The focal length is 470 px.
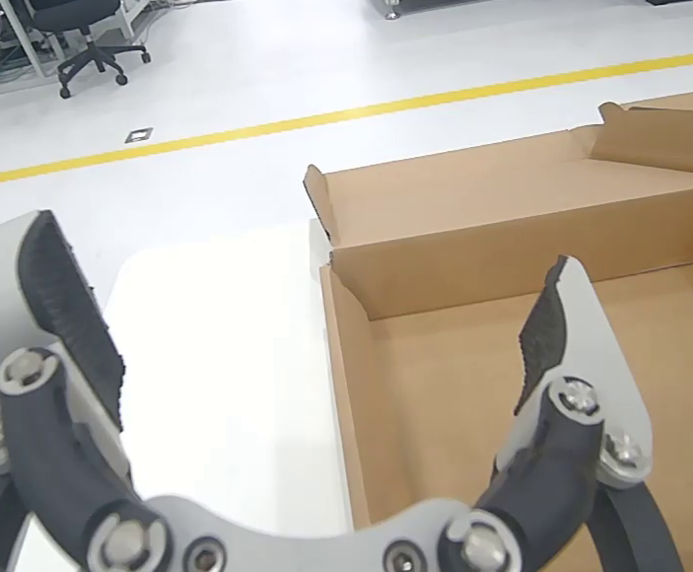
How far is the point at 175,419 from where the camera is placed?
1.164ft

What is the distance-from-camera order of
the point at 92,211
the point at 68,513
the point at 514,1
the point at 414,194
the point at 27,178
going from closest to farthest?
the point at 68,513
the point at 414,194
the point at 92,211
the point at 27,178
the point at 514,1

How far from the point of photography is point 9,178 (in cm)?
202.3

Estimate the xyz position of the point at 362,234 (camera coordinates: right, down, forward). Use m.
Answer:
(0.012, -0.041, 0.374)

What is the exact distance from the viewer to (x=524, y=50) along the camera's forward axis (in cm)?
220.9

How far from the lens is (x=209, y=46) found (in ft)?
9.22

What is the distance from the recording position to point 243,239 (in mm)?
487

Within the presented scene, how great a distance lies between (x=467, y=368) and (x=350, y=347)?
9.4 cm

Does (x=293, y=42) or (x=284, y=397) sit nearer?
(x=284, y=397)

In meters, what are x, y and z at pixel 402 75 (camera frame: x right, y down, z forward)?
(0.274, -1.007, 2.195)

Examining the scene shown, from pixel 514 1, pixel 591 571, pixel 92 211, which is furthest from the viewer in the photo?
pixel 514 1

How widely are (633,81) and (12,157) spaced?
2.91 metres

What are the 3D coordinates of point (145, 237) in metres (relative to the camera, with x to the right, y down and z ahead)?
(-0.718, -0.171, 1.623)

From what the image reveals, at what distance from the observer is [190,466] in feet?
1.08

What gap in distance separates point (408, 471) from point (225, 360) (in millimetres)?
170

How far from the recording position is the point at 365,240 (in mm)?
359

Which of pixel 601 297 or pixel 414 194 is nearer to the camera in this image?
pixel 601 297

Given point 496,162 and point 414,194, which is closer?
point 414,194

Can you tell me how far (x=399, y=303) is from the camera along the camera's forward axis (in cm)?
37.7

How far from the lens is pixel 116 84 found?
2624 mm

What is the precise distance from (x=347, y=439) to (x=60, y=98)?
3171mm

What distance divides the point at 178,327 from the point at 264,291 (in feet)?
0.27

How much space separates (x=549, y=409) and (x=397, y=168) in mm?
516
